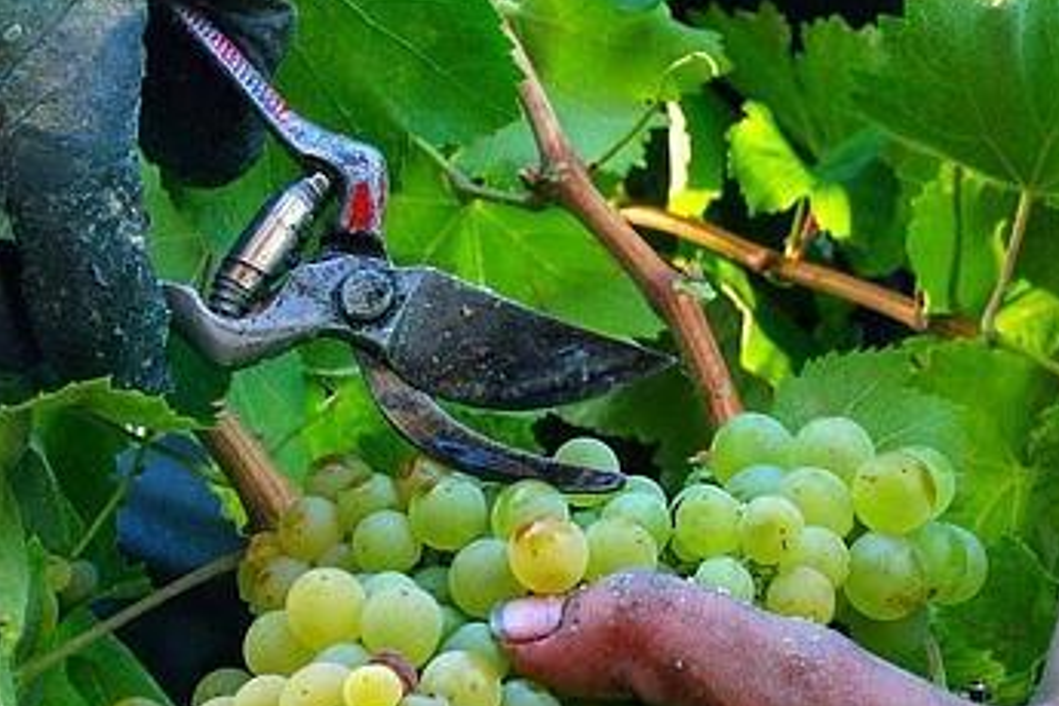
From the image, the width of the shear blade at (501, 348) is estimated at 0.022 metres.
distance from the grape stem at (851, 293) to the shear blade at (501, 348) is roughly 0.272 metres
